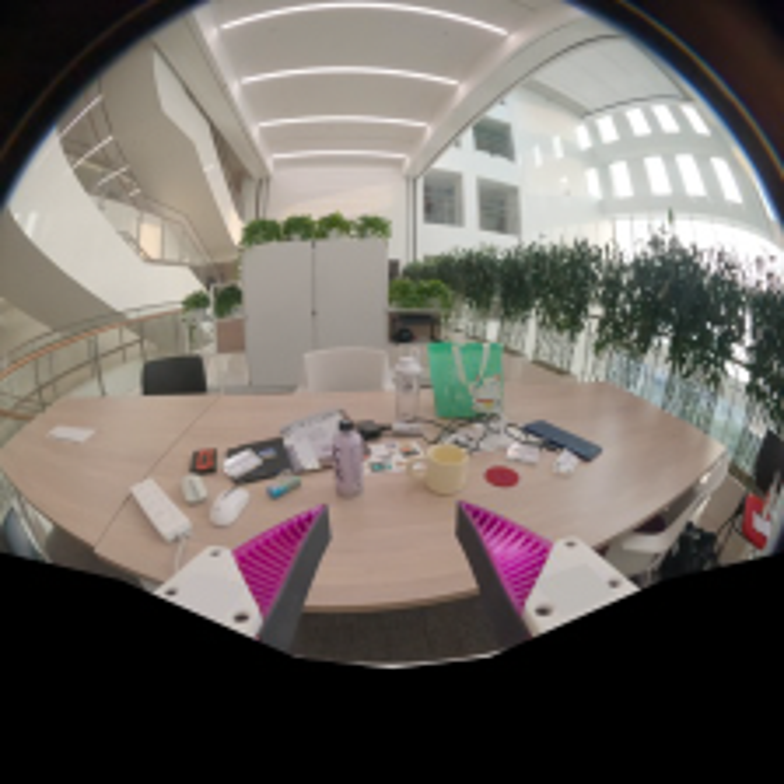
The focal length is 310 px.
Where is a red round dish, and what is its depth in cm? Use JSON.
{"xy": [502, 474], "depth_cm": 72.3}
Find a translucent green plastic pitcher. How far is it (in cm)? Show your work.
Pixel: (467, 376)
Edge pixels: (432, 381), (502, 381)
Apparent size = 502 - 432 = 70 px
True size ~ 24.6 cm
Distance = focal length * true size / apparent size = 310 * 24.6 / 70 = 108.9 cm
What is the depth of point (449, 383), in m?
1.039
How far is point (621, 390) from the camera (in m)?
1.464
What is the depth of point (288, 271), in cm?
295.0
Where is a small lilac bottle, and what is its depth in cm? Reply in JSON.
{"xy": [348, 460], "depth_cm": 60.5}
